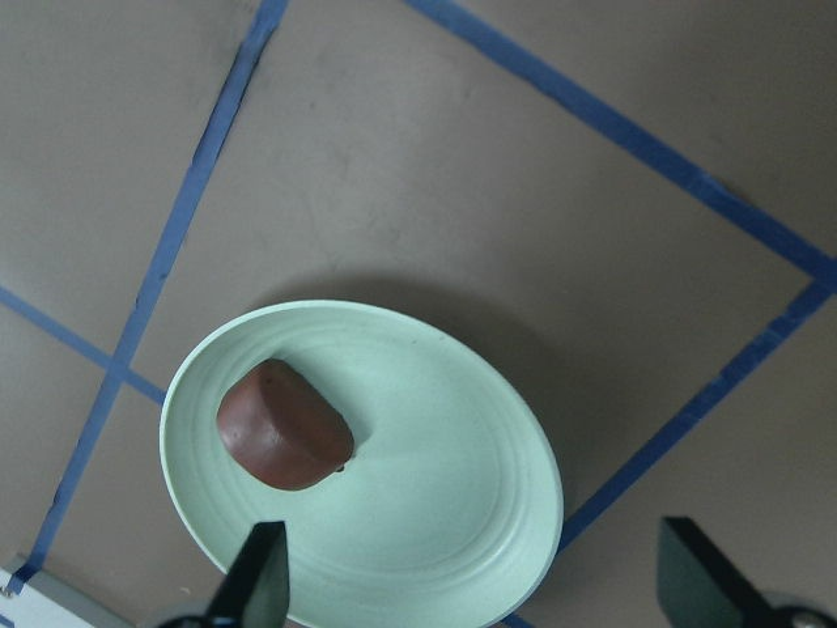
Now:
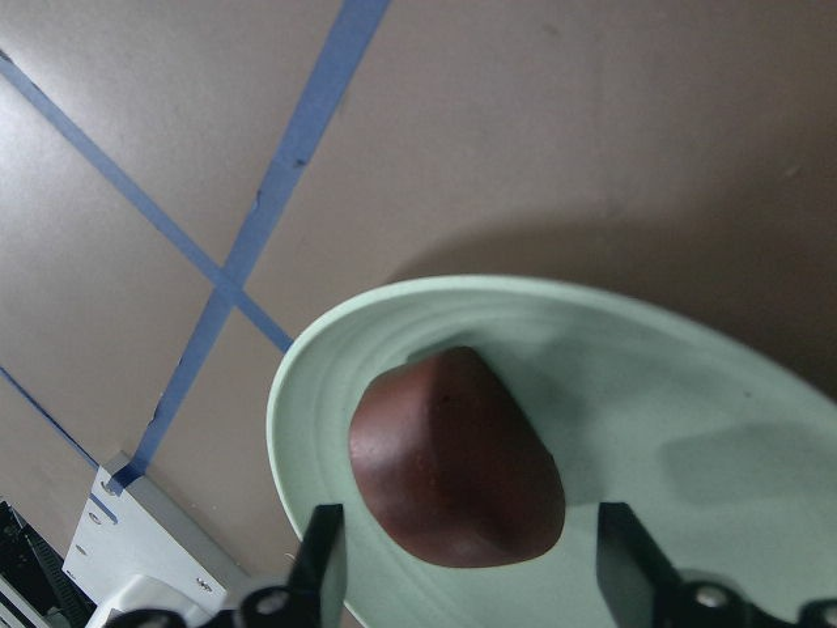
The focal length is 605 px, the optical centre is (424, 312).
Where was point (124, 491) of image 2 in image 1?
[25, 585]
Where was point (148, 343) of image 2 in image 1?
[48, 436]
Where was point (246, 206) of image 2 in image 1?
[128, 309]
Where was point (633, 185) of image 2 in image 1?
[338, 254]
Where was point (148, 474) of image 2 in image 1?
[45, 567]
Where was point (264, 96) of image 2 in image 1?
[136, 241]
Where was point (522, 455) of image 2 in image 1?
[319, 409]
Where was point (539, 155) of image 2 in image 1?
[293, 248]
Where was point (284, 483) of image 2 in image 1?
[177, 491]
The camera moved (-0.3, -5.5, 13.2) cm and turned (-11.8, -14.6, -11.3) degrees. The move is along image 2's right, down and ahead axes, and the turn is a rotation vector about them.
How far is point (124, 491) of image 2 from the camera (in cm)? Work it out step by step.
In image 1: (25, 585)
Lens distortion: small
Corrected for the turn = (25, 585) rotated by (11.8, 14.6, 11.3) degrees = (206, 369)
Parallax in y = 369 - 491 = -122 px
Pixels from centre = 369 - 312 = 57 px
Depth = (focal length · move down - pixels from centre · move ahead) / parallax = (605 · (-5.5) - 57 · 13.2) / (-122) = (-3327.5 - 752.4) / (-122) = -4079.9 / (-122) = 33.4 cm
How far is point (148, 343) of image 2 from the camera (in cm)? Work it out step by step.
In image 1: (48, 436)
Lens distortion: small
Corrected for the turn = (48, 436) rotated by (11.8, 14.6, 11.3) degrees = (235, 251)
Parallax in y = 251 - 343 = -92 px
Pixels from centre = 251 - 312 = -61 px
Depth = (focal length · move down - pixels from centre · move ahead) / parallax = (605 · (-5.5) - (-61) · 13.2) / (-92) = (-3327.5 - (-805.2)) / (-92) = -2522.3 / (-92) = 27.4 cm
